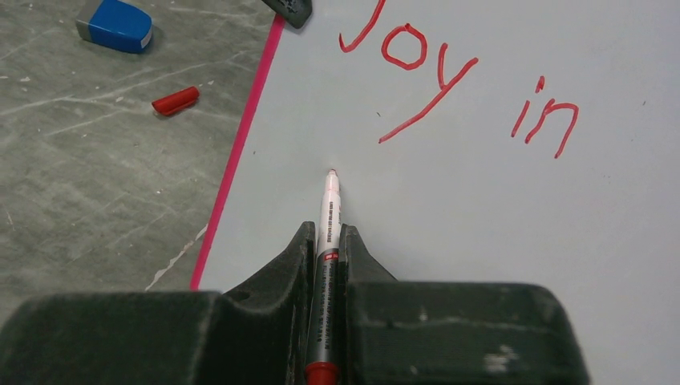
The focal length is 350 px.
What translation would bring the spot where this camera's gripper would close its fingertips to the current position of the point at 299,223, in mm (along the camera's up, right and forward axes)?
(-1, -23, 66)

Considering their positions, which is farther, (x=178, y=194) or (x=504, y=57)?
(x=178, y=194)

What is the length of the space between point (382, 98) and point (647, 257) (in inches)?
8.43

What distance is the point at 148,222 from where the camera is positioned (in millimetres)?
270

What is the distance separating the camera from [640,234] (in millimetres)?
226

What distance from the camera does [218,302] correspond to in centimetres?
4.0

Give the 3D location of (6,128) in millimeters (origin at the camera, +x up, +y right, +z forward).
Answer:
(47, -257, 261)

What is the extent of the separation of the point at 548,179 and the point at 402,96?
103 millimetres

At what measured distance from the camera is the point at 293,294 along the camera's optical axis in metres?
0.081

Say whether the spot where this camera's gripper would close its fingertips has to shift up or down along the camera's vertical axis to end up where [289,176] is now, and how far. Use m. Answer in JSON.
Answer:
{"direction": "up", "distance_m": 0.027}

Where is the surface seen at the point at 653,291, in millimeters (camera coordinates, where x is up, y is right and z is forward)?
(-72, 219, 246)

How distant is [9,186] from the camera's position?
0.807ft

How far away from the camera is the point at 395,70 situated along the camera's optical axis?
18.2 centimetres

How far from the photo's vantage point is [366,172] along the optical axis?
204 millimetres

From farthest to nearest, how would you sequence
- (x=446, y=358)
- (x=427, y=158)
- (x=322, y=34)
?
(x=427, y=158), (x=322, y=34), (x=446, y=358)

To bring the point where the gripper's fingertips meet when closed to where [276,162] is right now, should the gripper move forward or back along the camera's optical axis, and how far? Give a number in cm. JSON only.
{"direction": "forward", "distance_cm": 5.1}

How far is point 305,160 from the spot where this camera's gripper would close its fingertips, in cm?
6.5

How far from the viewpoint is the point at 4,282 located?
0.732 feet

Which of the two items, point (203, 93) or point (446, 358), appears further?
point (203, 93)

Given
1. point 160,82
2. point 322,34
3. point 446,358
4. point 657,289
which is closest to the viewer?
point 446,358

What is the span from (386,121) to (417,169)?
0.112ft

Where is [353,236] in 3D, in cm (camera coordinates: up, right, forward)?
(-1.7, 0.3, 13.2)

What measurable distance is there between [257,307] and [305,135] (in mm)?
139

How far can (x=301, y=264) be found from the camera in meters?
0.104

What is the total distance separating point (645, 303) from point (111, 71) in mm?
473

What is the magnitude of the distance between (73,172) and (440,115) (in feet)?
0.899
